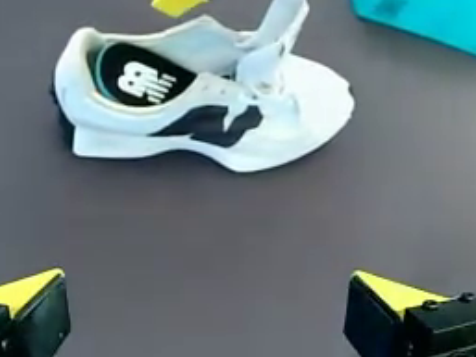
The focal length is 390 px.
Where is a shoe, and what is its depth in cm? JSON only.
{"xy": [202, 87], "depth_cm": 29.9}
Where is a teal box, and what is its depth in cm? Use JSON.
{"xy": [469, 4], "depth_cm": 44.5}
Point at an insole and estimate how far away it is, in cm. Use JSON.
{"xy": [136, 78], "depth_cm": 31.8}
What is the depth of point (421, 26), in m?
0.507
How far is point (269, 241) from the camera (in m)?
0.361
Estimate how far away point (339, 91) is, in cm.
37.6
